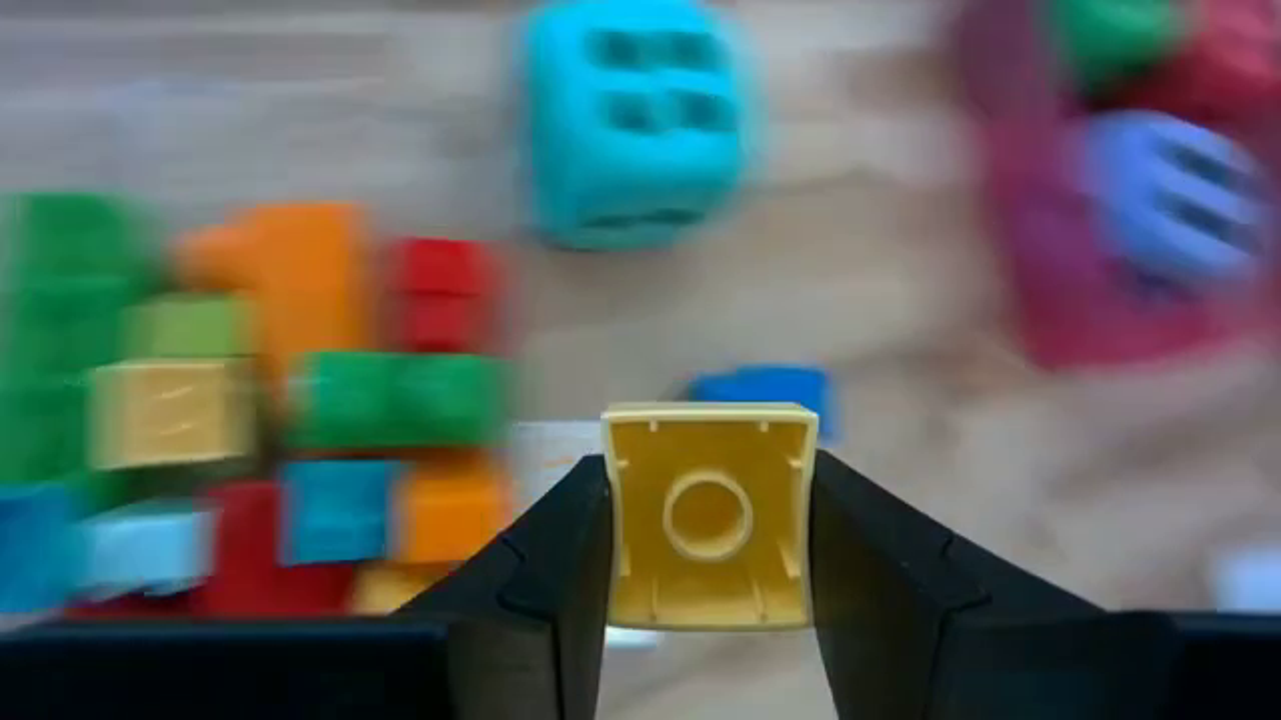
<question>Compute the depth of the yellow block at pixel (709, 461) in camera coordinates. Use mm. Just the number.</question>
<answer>96</answer>
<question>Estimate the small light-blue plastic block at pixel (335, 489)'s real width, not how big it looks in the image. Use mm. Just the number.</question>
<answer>30</answer>
